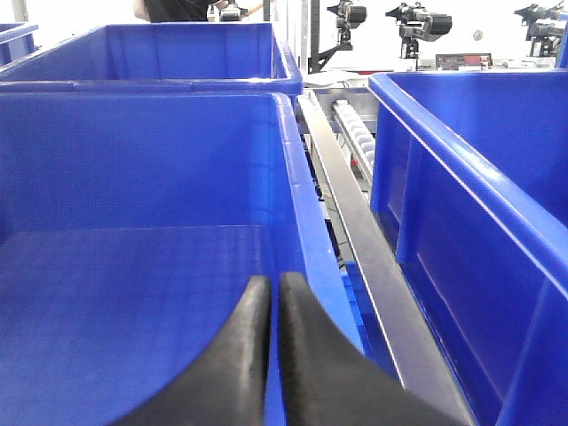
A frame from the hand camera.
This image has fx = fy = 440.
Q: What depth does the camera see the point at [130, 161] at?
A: The point at [130, 161] sits 0.470 m from the camera.
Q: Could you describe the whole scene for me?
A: Large blue open bins with raised rims fill most of the view, separated by a narrow grey strip running away from the camera. Some dark mechanical fittings stand in the background against a bright white area. A blurry dark shape pokes up from the bottom edge, close to the camera.
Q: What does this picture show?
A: It shows several big blue bins set side by side, with a grey strip between them and mechanical parts behind.
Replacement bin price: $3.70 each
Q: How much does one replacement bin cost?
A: One replacement bin costs $3.70.
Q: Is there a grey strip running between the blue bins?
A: Yes, a grey strip runs between them.
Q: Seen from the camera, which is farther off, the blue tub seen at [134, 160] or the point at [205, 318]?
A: Looking at the blue tub seen at [134, 160] and the point at [205, 318], the one further back is the blue tub seen at [134, 160].
